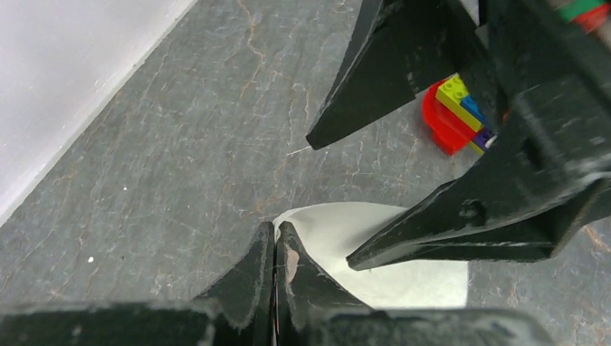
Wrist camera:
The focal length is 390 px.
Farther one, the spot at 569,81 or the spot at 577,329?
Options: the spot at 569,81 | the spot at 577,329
the spot at 577,329

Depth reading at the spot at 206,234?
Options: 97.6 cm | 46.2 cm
46.2 cm

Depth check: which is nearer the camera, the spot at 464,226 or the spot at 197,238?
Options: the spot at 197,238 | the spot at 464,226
the spot at 464,226

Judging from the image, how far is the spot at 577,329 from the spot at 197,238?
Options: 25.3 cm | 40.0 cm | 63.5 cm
40.0 cm

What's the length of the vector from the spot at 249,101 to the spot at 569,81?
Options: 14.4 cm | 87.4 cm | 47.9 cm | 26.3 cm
47.9 cm

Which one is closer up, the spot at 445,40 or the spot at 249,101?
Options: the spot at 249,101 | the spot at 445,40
the spot at 445,40

